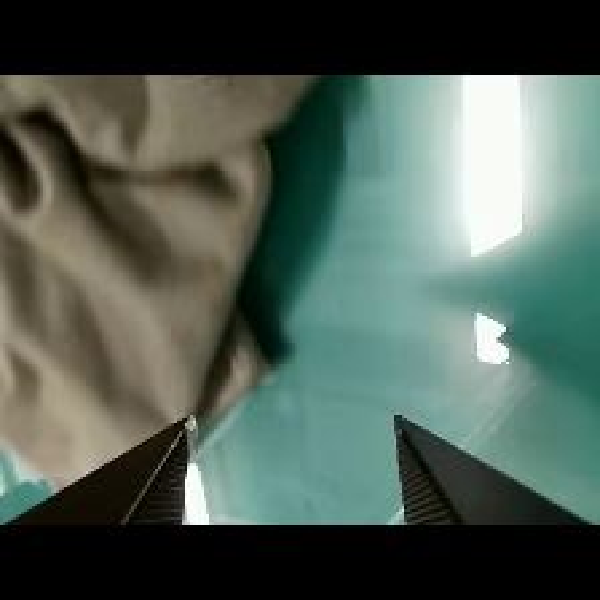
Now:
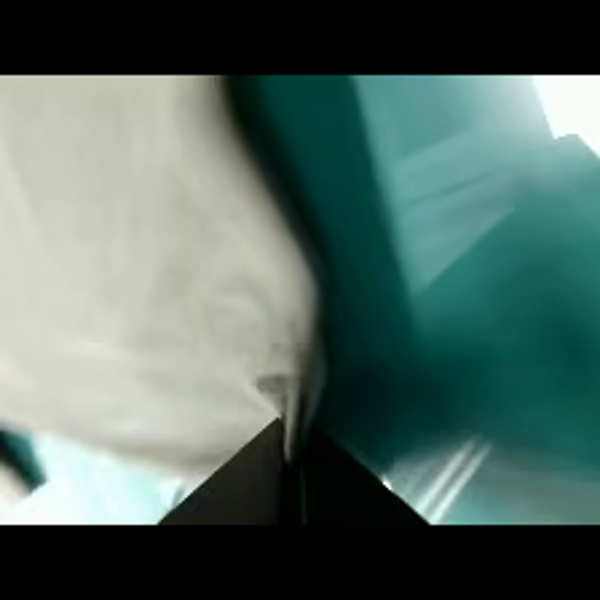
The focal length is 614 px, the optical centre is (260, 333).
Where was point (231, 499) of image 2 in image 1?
on the gripper
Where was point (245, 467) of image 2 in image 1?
on the gripper
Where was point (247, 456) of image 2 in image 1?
on the gripper
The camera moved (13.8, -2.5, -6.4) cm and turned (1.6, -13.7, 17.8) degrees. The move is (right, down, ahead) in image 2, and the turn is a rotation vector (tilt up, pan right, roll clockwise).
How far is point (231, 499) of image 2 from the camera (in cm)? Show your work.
Match in image 1: it moves with the camera, so can't triangulate
Depth ≈ 13.7 cm
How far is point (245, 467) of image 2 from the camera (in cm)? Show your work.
Match in image 1: it moves with the camera, so can't triangulate
Depth ≈ 15.5 cm
